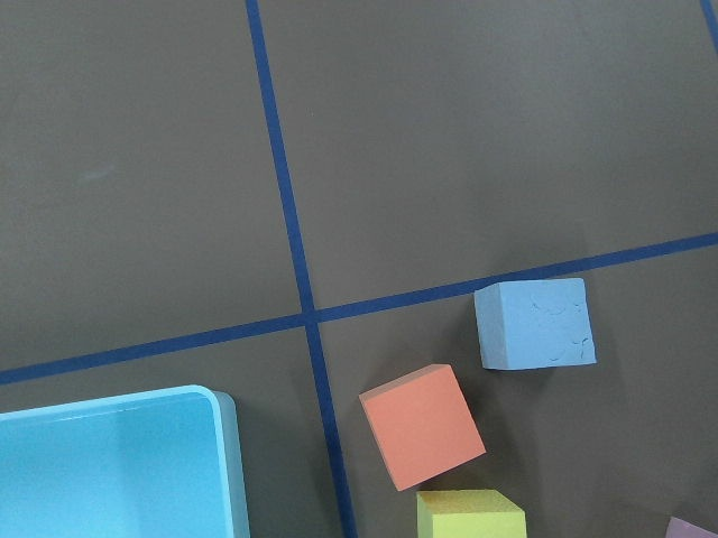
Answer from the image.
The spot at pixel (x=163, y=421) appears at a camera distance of 38.1 cm.
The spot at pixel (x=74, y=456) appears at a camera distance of 37.3 cm.
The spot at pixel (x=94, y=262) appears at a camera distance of 39.6 cm.
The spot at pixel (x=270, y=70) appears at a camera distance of 42.9 cm.
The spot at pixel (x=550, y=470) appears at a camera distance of 39.4 cm.
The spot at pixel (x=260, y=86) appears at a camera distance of 42.6 cm.
